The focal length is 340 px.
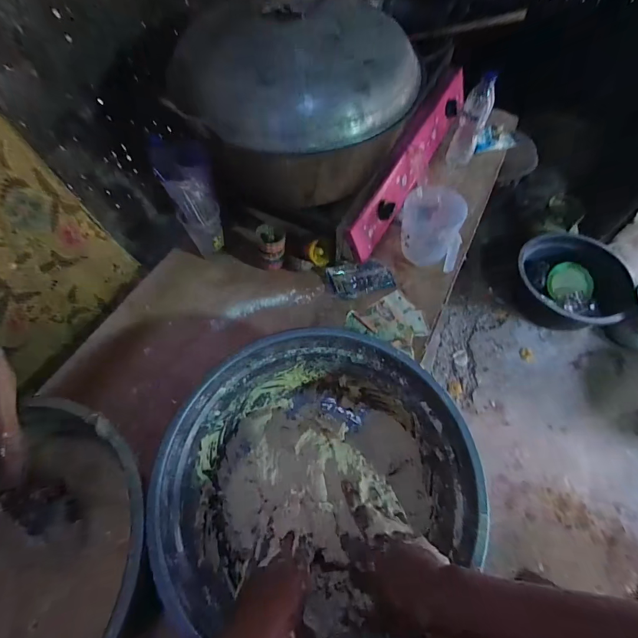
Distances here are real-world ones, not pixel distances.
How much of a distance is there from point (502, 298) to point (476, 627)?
1.711 meters

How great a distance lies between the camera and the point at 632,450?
1.452 meters

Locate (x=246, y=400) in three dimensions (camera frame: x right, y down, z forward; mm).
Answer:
(-126, 143, 587)

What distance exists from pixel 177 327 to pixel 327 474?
0.453 m

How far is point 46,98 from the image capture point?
2.049 feet

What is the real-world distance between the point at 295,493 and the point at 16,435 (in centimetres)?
38.7

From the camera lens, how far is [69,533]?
46.6cm

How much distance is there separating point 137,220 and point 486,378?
1.584 m

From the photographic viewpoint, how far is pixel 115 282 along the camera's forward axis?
773 millimetres

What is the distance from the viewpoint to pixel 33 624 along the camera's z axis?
42.9 centimetres

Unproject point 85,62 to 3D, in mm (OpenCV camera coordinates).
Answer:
(-463, -510, 667)

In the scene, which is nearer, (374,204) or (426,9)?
(374,204)

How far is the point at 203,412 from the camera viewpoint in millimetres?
494

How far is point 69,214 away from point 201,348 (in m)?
0.361

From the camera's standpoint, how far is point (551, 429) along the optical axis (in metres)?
1.551

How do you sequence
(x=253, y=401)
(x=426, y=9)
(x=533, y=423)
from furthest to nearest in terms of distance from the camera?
1. (x=426, y=9)
2. (x=533, y=423)
3. (x=253, y=401)

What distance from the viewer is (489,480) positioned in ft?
4.853

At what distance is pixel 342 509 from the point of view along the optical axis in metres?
0.431

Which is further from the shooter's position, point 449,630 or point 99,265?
point 99,265

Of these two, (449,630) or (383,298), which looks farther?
(383,298)

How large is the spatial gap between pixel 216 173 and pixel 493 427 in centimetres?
154.4

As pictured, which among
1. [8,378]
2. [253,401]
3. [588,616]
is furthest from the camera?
[253,401]

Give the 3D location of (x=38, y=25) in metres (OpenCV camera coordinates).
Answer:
(-0.480, -0.503, 0.574)
